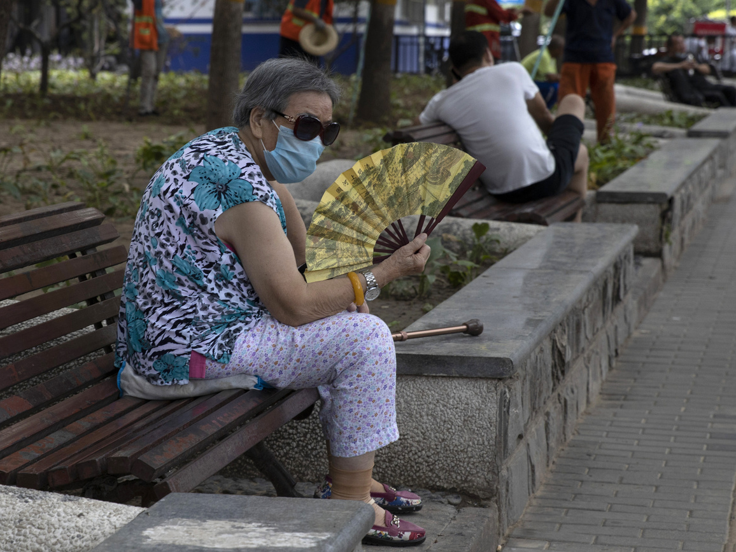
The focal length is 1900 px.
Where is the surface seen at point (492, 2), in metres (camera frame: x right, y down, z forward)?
(1.34, -2.94, 20.40)

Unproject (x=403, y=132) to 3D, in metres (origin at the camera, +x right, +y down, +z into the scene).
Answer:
(0.19, -0.79, 10.38)

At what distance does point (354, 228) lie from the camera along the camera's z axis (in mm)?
5269

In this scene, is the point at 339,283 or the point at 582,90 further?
the point at 582,90

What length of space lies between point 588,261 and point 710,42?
4504cm

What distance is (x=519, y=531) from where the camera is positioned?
6273mm

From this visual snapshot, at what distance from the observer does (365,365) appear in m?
5.02

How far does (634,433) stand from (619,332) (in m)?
2.14

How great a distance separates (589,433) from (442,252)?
1.72 metres

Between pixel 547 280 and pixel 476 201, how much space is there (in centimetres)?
390

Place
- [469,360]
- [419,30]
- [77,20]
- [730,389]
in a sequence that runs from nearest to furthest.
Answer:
1. [469,360]
2. [730,389]
3. [77,20]
4. [419,30]

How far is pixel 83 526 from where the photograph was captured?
11.9 ft

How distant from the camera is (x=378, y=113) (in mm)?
24986

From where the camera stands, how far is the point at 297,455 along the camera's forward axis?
245 inches

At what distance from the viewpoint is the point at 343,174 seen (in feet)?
16.9

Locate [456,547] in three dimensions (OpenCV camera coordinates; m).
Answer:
(0.24, 0.75, 5.24)

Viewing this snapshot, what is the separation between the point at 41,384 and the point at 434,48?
51096mm

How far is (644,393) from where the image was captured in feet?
29.8

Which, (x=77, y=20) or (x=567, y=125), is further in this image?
(x=77, y=20)

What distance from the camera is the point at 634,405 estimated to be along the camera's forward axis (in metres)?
8.80

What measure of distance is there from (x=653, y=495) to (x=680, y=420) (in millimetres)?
1608

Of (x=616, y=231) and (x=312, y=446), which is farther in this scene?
(x=616, y=231)

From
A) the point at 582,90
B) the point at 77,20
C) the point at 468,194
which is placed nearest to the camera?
the point at 468,194
